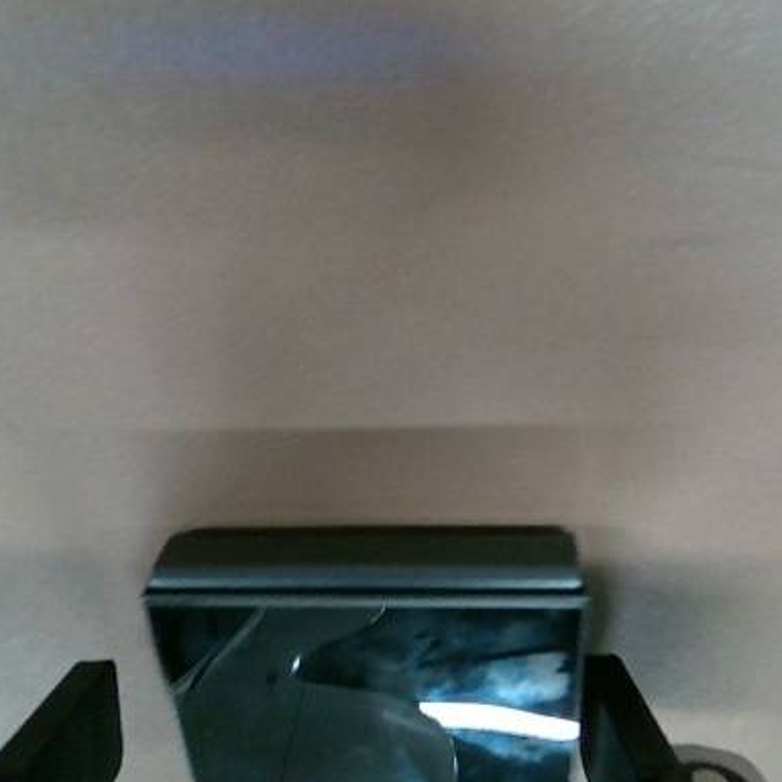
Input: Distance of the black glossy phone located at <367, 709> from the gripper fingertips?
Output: It's 3.0 centimetres.
